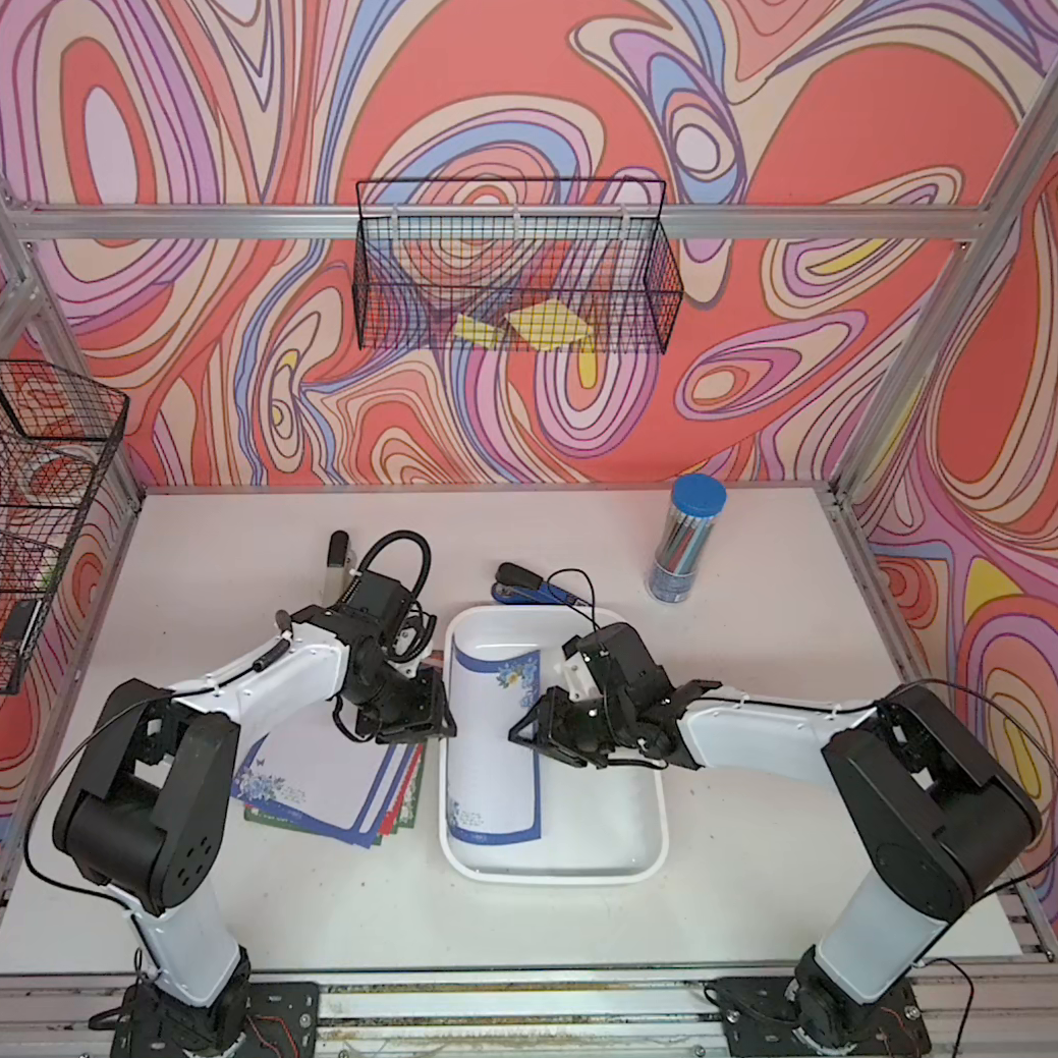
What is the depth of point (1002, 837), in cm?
48.1
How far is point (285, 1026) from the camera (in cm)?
73.9
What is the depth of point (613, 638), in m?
0.751
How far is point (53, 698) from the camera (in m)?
1.034
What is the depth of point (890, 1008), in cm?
74.8
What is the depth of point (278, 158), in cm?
88.1
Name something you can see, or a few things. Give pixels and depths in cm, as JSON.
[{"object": "yellow sticky note large", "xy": [548, 325], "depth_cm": 92.5}, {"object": "aluminium base rail", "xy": [74, 1056], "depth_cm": 72.8}, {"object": "yellow sticky note small", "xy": [486, 336], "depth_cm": 85.0}, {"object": "blue lid pen tube", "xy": [699, 500], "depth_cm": 94.9}]
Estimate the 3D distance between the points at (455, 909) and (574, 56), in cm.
94.5
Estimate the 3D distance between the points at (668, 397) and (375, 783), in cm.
71.6
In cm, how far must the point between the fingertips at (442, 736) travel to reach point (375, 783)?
10.3
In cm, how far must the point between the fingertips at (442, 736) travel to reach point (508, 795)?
10.3
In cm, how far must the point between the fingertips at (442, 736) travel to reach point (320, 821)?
17.3
